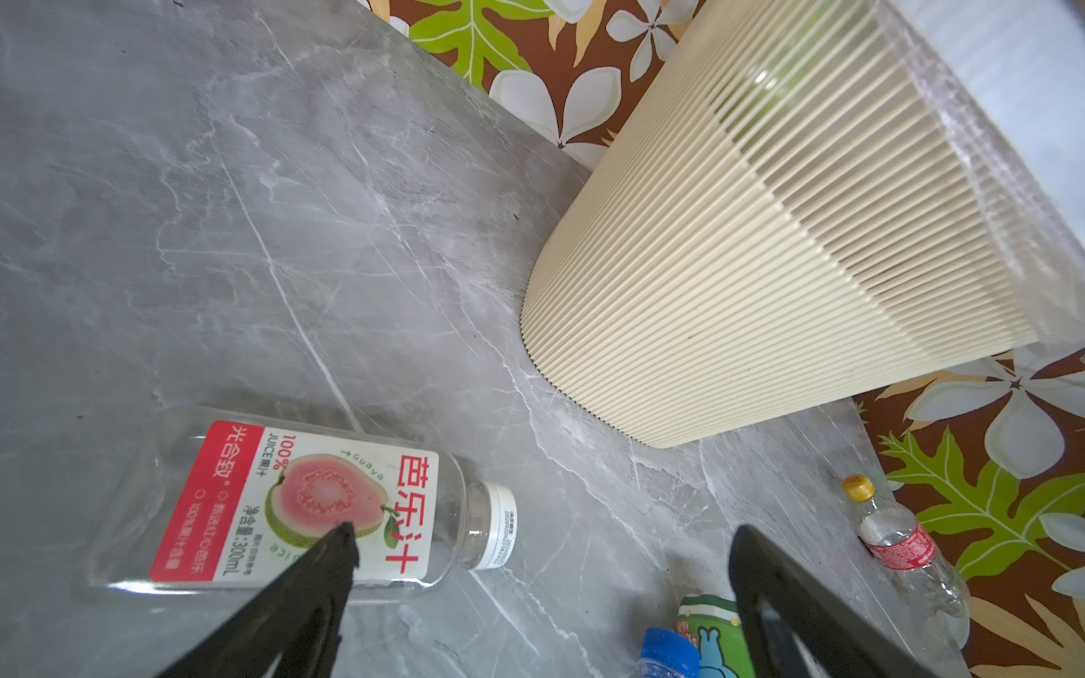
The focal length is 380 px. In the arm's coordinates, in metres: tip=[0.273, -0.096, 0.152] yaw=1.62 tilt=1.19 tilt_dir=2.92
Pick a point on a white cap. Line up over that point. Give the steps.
White cap: at (503, 502)
Where the gripper would land: (412, 584)
Offset right in the image ~ 0.042 m
Offset up in the image ~ 0.037 m
Image right, in the arm's axes = (cos(yaw), sin(yaw)) = (cos(1.62), sin(1.62)) = (-0.049, 0.999)
Image up, in the arm's axes = (-sin(yaw), cos(yaw)) = (-0.999, -0.049)
Move = offset right * image right + offset up * image up = 0.042 * (-0.049, 0.999) + 0.037 * (-0.999, -0.049) = (-0.039, 0.040) m
New position = tip + move = (0.273, -0.096) + (-0.039, 0.040) = (0.234, -0.056) m
Distance to move = sqrt((-0.039)**2 + 0.040**2) = 0.056 m
Lined up already (within 0.02 m)? 0.056 >= 0.02, so no
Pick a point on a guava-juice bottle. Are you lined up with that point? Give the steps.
Guava-juice bottle: at (235, 488)
Where the gripper would land: (412, 584)
Offset right in the image ~ -0.073 m
Offset up in the image ~ 0.026 m
Image right, in the arm's axes = (cos(yaw), sin(yaw)) = (cos(1.62), sin(1.62)) = (-0.049, 0.999)
Image up, in the arm's axes = (-sin(yaw), cos(yaw)) = (-0.999, -0.049)
Move = offset right * image right + offset up * image up = -0.073 * (-0.049, 0.999) + 0.026 * (-0.999, -0.049) = (-0.022, -0.074) m
New position = tip + move = (0.273, -0.096) + (-0.022, -0.074) = (0.251, -0.170) m
Distance to move = sqrt((-0.022)**2 + (-0.074)**2) = 0.077 m
Lined up (within 0.02 m)? 0.077 >= 0.02, so no
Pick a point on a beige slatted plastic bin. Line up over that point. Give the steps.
Beige slatted plastic bin: at (770, 266)
Where the gripper would land: (412, 584)
Offset right in the image ~ 0.104 m
Offset up in the image ~ 0.117 m
Image right, in the arm's axes = (cos(yaw), sin(yaw)) = (cos(1.62), sin(1.62)) = (-0.049, 0.999)
Image up, in the arm's axes = (-sin(yaw), cos(yaw)) = (-0.999, -0.049)
Move = offset right * image right + offset up * image up = 0.104 * (-0.049, 0.999) + 0.117 * (-0.999, -0.049) = (-0.122, 0.098) m
New position = tip + move = (0.273, -0.096) + (-0.122, 0.098) = (0.151, 0.002) m
Distance to move = sqrt((-0.122)**2 + 0.098**2) = 0.156 m
Lined up already (within 0.02 m)? 0.156 >= 0.02, so no
